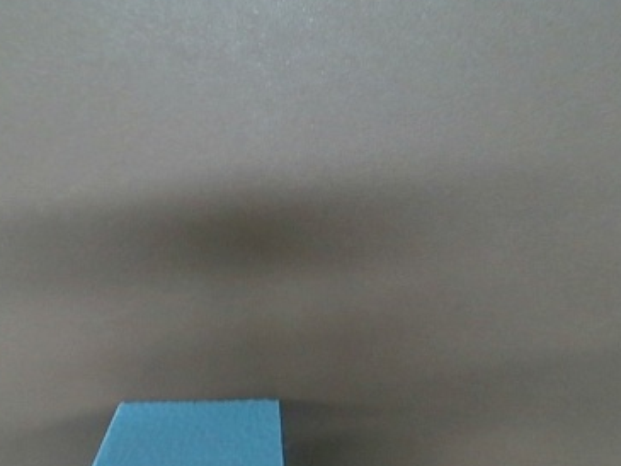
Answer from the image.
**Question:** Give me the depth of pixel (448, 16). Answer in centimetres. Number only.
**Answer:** 21.4

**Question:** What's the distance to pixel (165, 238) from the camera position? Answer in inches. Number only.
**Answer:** 8.7

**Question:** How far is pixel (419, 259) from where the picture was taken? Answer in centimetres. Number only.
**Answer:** 22.9

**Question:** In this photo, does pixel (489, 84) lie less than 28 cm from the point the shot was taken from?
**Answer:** yes

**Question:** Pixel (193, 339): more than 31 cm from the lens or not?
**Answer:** no

